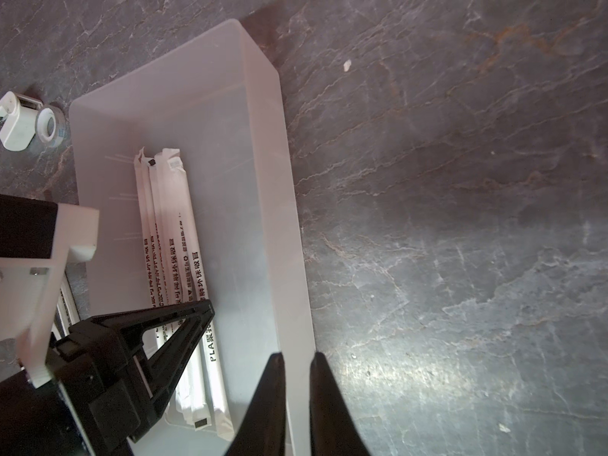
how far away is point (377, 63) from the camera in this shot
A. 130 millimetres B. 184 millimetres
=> B
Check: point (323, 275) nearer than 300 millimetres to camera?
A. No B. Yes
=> B
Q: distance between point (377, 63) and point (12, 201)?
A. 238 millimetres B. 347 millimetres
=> A
